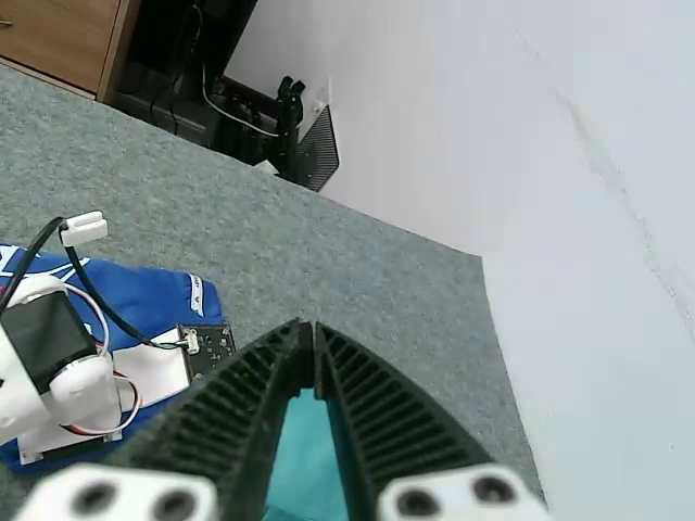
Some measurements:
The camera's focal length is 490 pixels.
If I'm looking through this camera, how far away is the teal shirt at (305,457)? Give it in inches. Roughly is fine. 16 inches, roughly.
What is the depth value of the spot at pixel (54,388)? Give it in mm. Maybe 210 millimetres.
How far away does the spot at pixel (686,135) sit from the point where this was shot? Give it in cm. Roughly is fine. 53 centimetres, roughly.
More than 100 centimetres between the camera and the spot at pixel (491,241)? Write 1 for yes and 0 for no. 0
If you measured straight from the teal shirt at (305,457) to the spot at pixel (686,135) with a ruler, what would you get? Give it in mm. Around 509 millimetres.
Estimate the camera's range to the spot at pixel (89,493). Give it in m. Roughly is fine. Around 0.07 metres.
